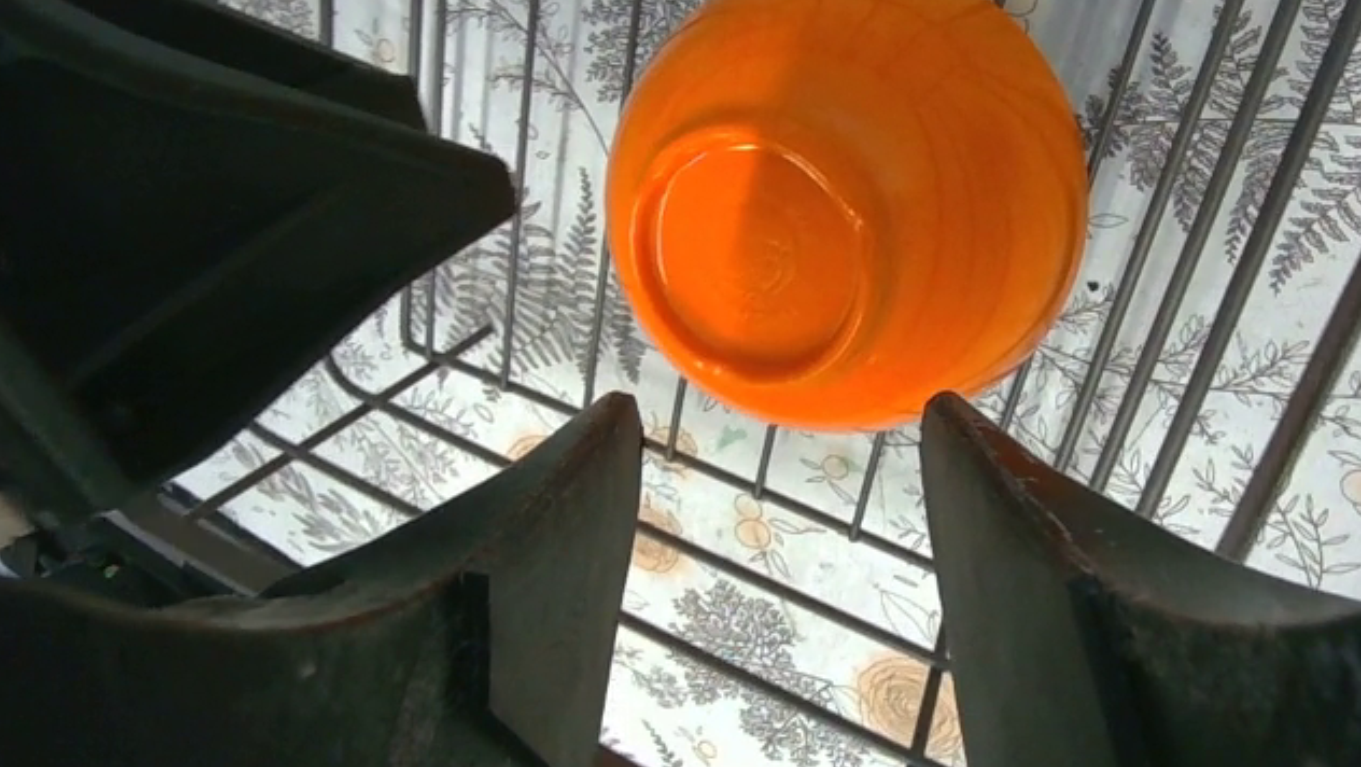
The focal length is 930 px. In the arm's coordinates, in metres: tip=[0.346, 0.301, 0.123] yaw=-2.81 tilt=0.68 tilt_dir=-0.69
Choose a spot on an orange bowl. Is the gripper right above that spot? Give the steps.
Orange bowl: at (847, 186)
Going straight down, the gripper lands at: (855, 333)
Error right in the image ≈ -0.002 m
Error up in the image ≈ 0.028 m
Image right, in the arm's axes = (cos(yaw), sin(yaw)) = (cos(-2.81), sin(-2.81)) = (-0.946, -0.326)
Image up, in the arm's axes = (-sin(yaw), cos(yaw)) = (0.326, -0.946)
Move = error right × image right + error up × image up = -0.002 × (-0.946, -0.326) + 0.028 × (0.326, -0.946) = (0.011, -0.026) m
Goal = tip + move = (0.346, 0.301) + (0.011, -0.026) = (0.357, 0.275) m
Distance to move = √(0.011² + (-0.026)²) = 0.028 m
Lined up (within 0.02 m)? 0.028 ≥ 0.02, so no
